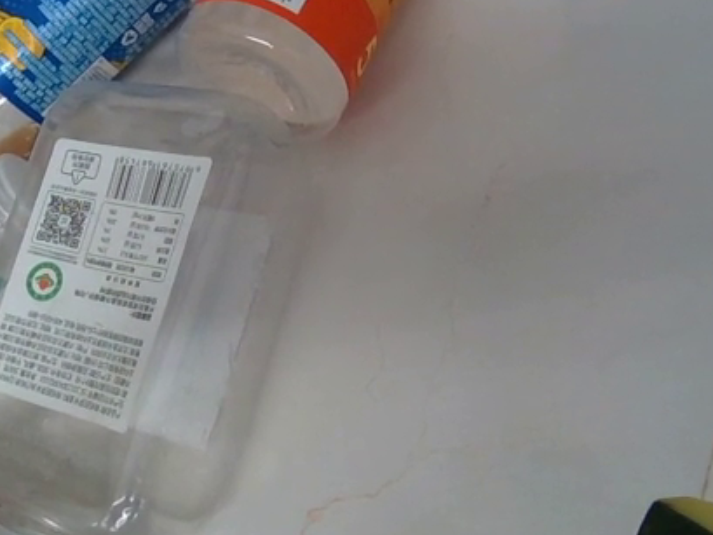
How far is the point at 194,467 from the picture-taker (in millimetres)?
230

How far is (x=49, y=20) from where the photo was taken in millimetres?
238

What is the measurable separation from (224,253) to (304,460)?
0.241 ft

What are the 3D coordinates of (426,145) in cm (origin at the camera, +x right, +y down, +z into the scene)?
(2.4, -4.2, 24.3)

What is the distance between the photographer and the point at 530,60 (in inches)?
9.55

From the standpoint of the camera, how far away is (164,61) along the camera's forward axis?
28.3cm

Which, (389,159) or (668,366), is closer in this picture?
(668,366)

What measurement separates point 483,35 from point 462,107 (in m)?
0.028

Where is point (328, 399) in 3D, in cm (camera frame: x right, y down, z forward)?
(-0.9, 4.4, 22.5)

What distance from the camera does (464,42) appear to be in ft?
0.824

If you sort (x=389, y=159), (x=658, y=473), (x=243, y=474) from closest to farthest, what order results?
(x=658, y=473) → (x=243, y=474) → (x=389, y=159)

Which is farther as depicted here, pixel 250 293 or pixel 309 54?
pixel 250 293

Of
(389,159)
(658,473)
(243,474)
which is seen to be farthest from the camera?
(389,159)

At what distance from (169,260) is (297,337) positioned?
0.058 meters

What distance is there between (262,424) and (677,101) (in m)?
0.168

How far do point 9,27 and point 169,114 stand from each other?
8.1 cm

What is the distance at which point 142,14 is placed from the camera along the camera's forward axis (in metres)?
0.253

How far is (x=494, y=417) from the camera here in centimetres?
21.1

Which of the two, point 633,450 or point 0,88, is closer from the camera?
point 633,450

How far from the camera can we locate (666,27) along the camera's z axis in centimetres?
23.4

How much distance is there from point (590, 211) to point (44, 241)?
0.565 feet

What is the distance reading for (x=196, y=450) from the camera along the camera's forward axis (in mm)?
230

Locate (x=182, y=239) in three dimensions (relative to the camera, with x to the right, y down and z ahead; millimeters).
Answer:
(-51, -8, 196)
